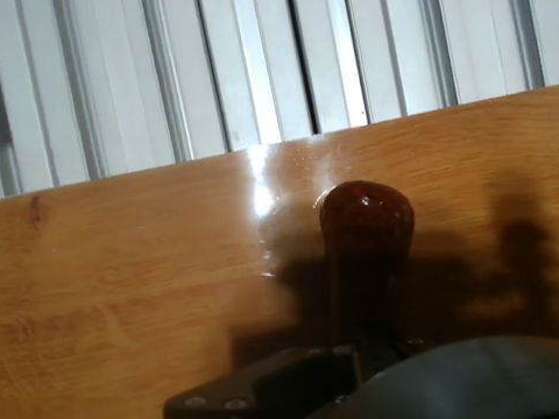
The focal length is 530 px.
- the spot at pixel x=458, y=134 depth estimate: 30.3 centimetres
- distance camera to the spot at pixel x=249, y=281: 30.5 centimetres
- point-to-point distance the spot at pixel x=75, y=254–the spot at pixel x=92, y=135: 7.0 centimetres
